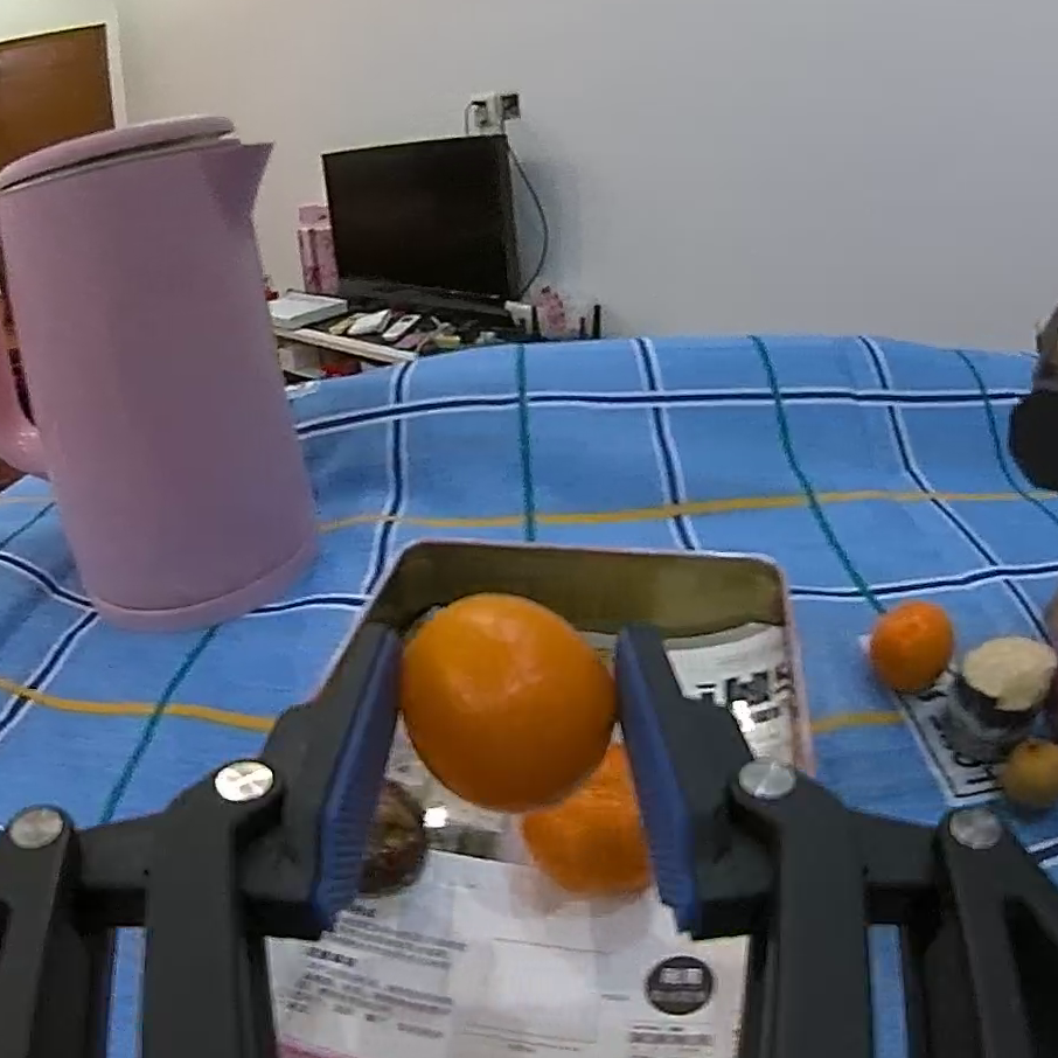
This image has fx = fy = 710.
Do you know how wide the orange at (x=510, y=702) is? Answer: 3.8 cm
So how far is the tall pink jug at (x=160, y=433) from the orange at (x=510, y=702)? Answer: 23.7 cm
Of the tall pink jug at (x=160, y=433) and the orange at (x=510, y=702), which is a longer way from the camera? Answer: the tall pink jug
